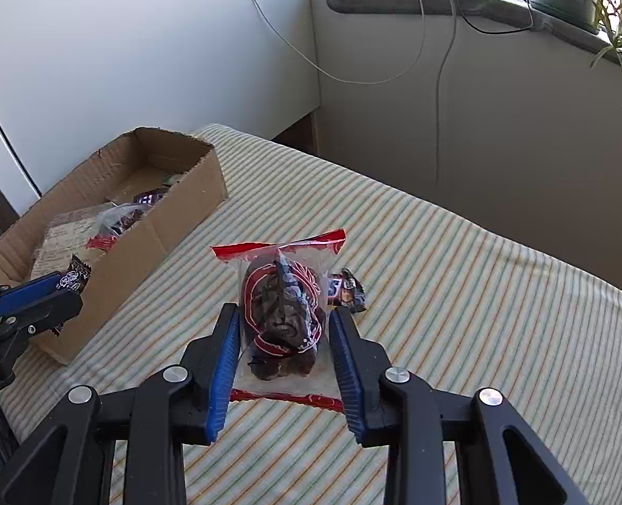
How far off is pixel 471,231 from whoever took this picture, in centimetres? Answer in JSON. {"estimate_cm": 27.8}
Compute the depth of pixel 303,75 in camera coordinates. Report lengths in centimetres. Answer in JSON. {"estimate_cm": 62.6}
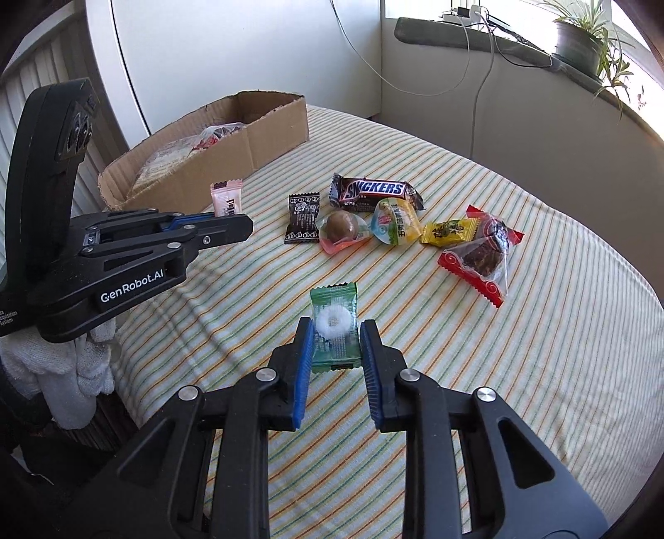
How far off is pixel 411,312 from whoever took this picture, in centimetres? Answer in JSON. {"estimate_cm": 16.0}
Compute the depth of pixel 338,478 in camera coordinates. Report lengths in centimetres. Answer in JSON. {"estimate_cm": 9.9}
